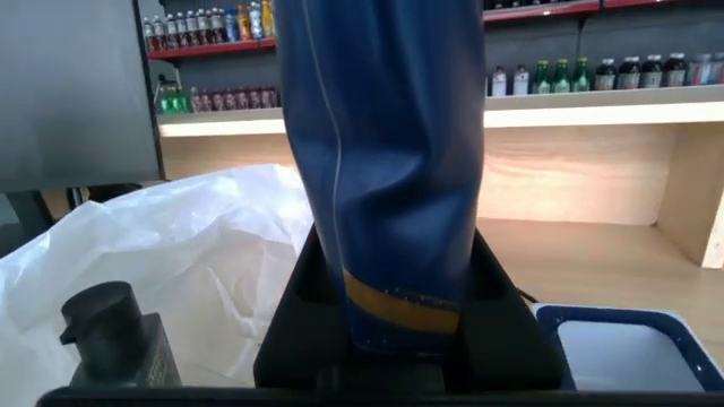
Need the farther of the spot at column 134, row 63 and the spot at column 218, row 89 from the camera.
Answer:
The spot at column 218, row 89
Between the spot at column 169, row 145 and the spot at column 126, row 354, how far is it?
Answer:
20.5 inches
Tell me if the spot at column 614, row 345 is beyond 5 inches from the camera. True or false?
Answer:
True
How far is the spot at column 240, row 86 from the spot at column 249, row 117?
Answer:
65.2 inches
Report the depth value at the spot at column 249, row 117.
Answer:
20.4 inches
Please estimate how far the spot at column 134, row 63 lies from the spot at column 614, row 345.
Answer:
25.5 inches
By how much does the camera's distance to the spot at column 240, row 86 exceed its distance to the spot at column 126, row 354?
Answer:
71.2 inches
